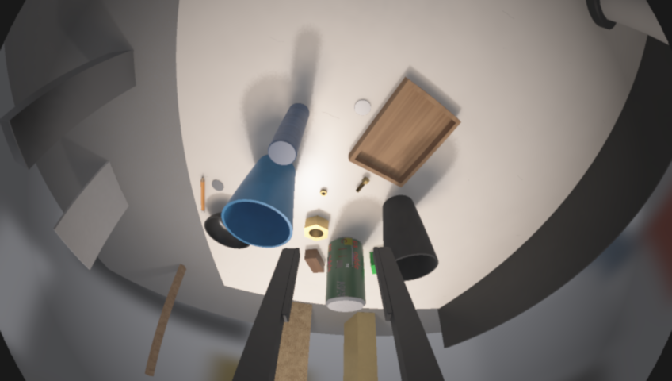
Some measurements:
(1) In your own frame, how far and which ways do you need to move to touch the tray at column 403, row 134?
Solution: right by 83 millimetres; up by 22 millimetres; forward by 182 millimetres
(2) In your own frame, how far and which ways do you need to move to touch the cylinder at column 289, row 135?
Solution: left by 39 millimetres; up by 35 millimetres; forward by 103 millimetres
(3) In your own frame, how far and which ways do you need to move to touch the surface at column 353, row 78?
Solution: right by 20 millimetres; up by 86 millimetres; forward by 168 millimetres
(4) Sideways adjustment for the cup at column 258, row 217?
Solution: left by 100 millimetres
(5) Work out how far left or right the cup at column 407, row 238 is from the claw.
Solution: right by 88 millimetres
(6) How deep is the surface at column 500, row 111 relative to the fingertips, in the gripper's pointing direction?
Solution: approximately 168 millimetres
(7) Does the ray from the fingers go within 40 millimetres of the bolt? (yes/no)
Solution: no
